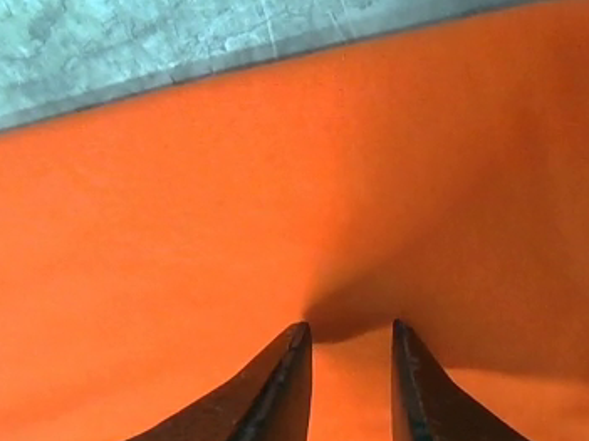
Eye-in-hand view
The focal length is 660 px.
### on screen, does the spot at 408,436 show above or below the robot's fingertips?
below

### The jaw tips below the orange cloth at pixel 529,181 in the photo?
yes

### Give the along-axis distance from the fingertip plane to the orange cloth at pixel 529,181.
roughly 0.010 metres

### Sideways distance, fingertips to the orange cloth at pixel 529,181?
right by 0.035 metres

